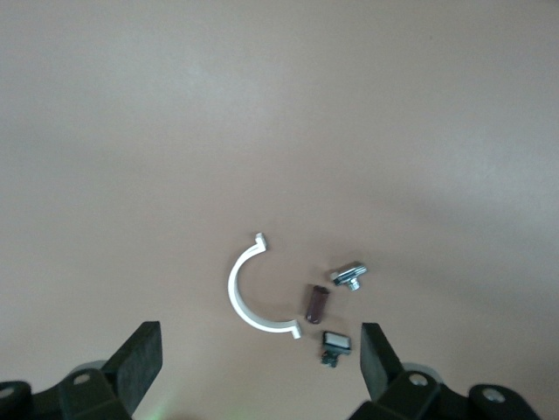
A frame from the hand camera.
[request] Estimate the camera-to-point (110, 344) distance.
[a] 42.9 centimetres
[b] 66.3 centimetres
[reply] [b] 66.3 centimetres
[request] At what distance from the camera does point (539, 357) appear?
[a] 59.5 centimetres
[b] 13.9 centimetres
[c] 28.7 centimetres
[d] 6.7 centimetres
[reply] [a] 59.5 centimetres
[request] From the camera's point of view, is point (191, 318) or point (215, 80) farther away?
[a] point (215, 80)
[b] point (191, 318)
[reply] [b] point (191, 318)
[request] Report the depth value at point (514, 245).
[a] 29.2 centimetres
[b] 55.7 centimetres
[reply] [b] 55.7 centimetres
